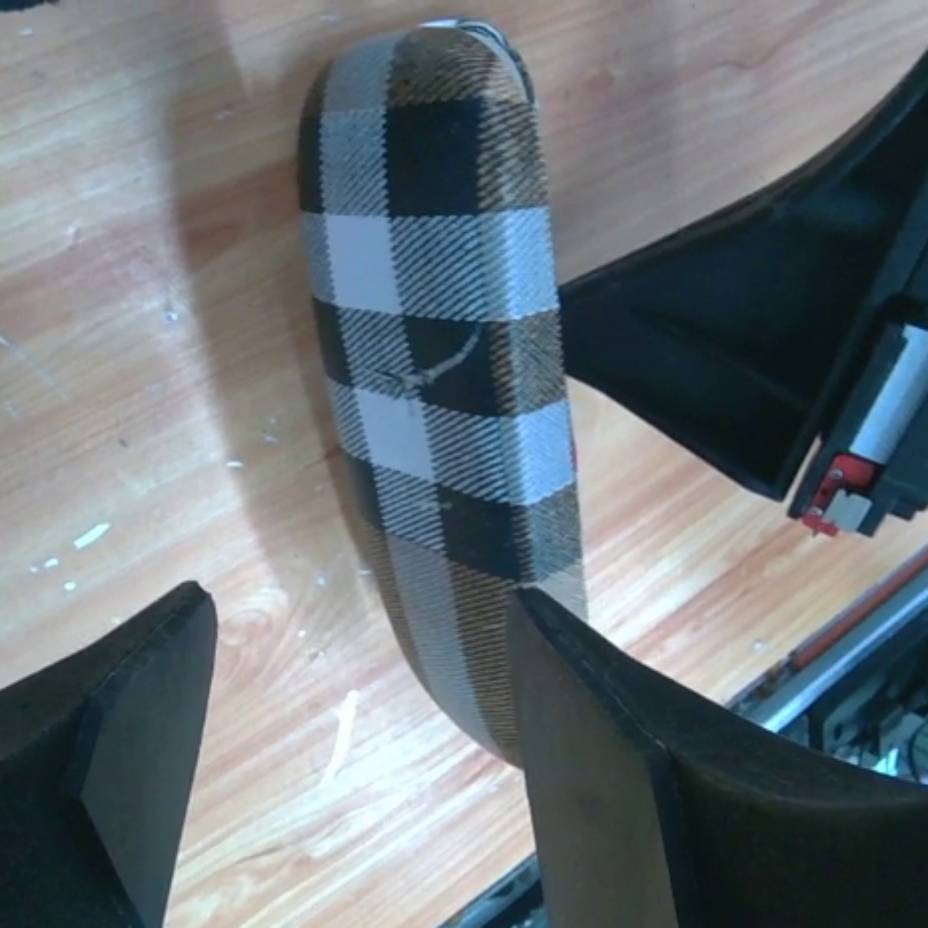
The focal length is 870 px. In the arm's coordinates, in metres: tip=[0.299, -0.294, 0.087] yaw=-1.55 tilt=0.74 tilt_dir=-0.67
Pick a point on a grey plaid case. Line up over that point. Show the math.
Grey plaid case: at (420, 148)
Spot straight below the gripper: (207, 475)
Offset right in the picture ≈ 0.032 m
Offset up in the picture ≈ 0.074 m
Picture right, in the arm's axes = (cos(yaw), sin(yaw)) = (cos(-1.55), sin(-1.55)) = (0.021, -1.000)
Picture up, in the arm's axes = (-sin(yaw), cos(yaw)) = (1.000, 0.021)
Move = offset right × picture right + offset up × picture up = 0.032 × (0.021, -1.000) + 0.074 × (1.000, 0.021) = (0.075, -0.030) m
Goal = tip + move = (0.299, -0.294) + (0.075, -0.030) = (0.374, -0.324) m
Distance to move = √(0.075² + (-0.030)²) = 0.081 m
Already lined up (within 0.02 m)? 0.081 ≥ 0.02, so no
